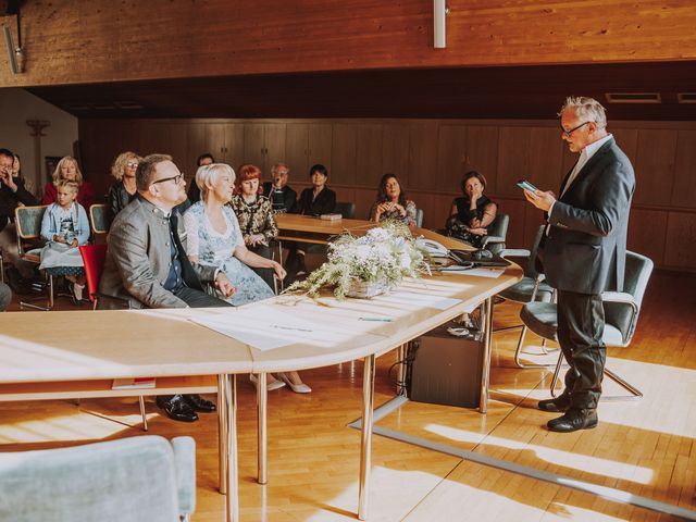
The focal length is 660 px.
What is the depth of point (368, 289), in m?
3.47
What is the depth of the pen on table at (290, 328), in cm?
287.1
